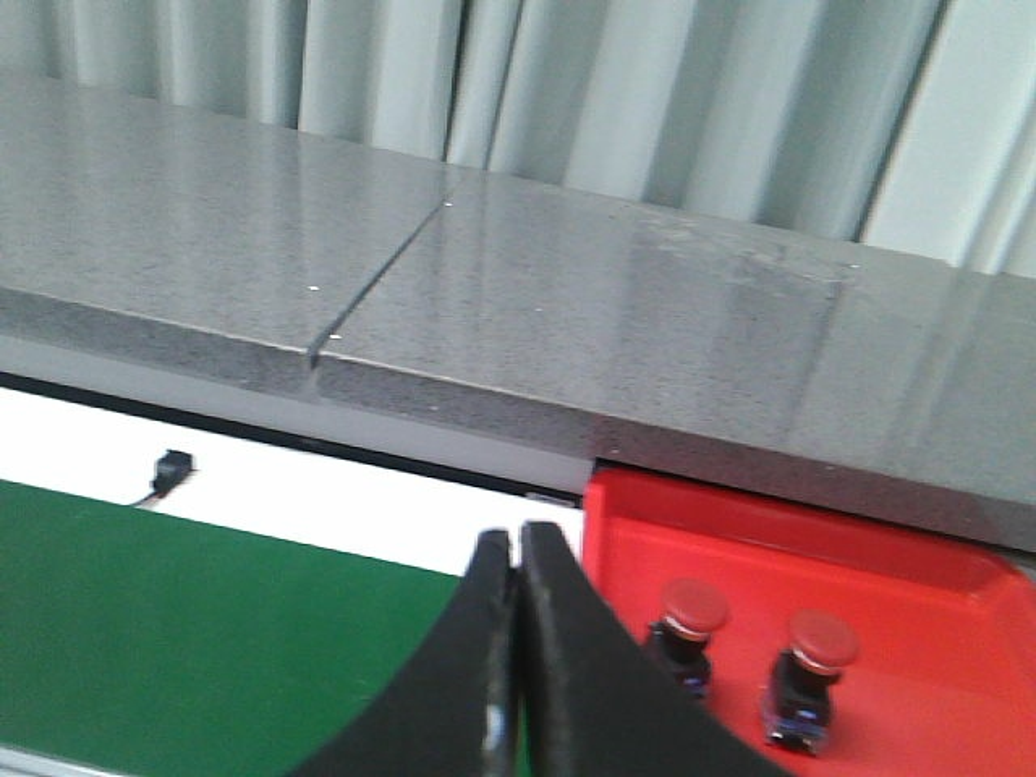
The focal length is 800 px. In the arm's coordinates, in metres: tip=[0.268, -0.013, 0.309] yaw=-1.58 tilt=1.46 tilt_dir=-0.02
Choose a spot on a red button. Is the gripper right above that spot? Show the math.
Red button: pixel (692, 602)
Spot straight below the gripper: below the picture
Gap right in the picture ≈ 0.118 m
Gap up in the picture ≈ 0.239 m
Picture right, in the arm's axes = (cos(yaw), sin(yaw)) = (cos(-1.58), sin(-1.58)) = (-0.009, -1.000)
Picture up, in the arm's axes = (-sin(yaw), cos(yaw)) = (1.000, -0.009)
Move = gap right × picture right + gap up × picture up = 0.118 × (-0.009, -1.000) + 0.239 × (1.000, -0.009) = (0.238, -0.120) m
New position = tip + move = (0.268, -0.013) + (0.238, -0.120) = (0.506, -0.133) m
Distance to move = √(0.238² + (-0.120)²) = 0.267 m
Lined up (within 0.02 m)? 0.267 ≥ 0.02, so no
